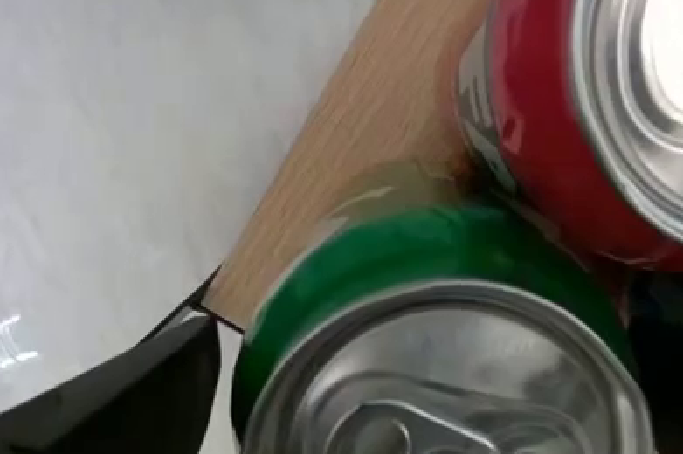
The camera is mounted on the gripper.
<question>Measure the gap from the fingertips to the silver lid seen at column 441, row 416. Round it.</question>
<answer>approx. 3 cm</answer>
